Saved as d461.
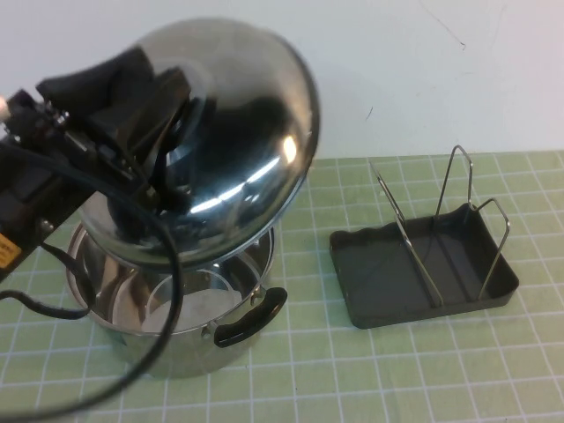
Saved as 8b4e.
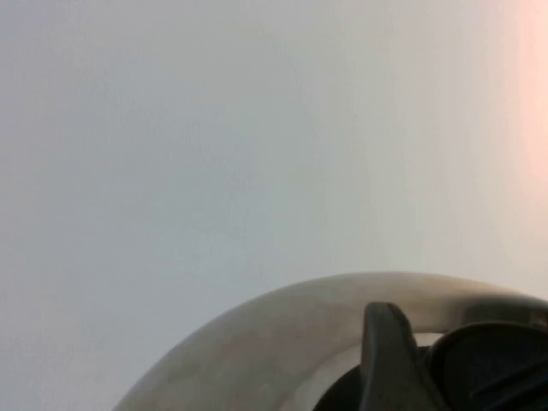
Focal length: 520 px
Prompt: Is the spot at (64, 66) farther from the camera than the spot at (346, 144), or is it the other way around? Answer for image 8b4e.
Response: The spot at (346, 144)

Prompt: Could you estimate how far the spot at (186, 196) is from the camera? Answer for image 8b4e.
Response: 41.5 centimetres

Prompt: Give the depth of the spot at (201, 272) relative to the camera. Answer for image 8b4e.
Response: 42.5 centimetres

